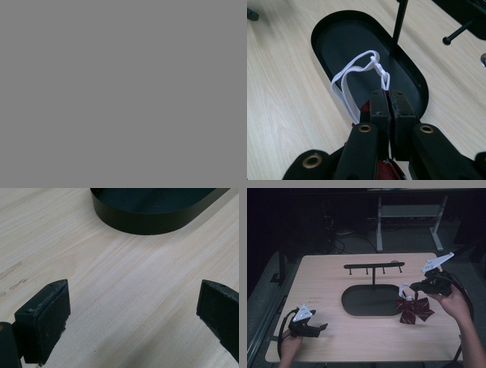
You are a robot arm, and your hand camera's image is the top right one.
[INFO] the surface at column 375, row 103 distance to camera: 3.5 inches.
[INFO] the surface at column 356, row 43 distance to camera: 14.5 inches.
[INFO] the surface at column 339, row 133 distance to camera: 11.3 inches.
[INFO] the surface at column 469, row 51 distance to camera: 14.5 inches.
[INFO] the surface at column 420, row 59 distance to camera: 14.1 inches.
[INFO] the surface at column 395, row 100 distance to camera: 3.6 inches.
